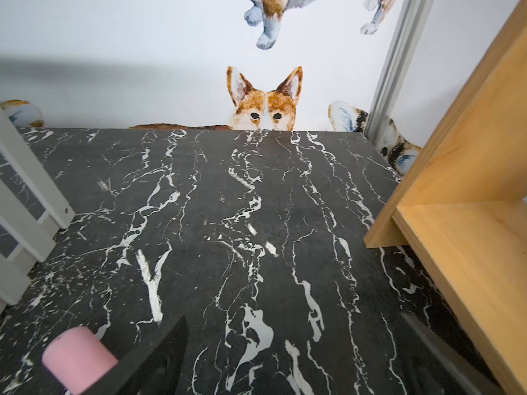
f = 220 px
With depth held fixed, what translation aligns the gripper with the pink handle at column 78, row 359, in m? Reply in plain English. 0.145 metres left and 0.065 metres down in the gripper's frame.
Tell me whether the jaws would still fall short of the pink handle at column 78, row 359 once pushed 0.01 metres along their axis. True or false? True.
